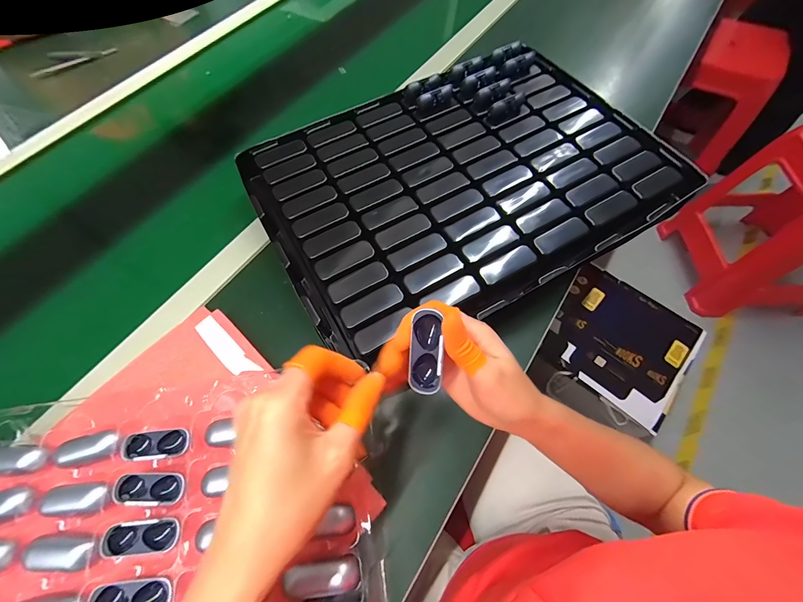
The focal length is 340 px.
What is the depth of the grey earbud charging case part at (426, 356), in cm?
23.6
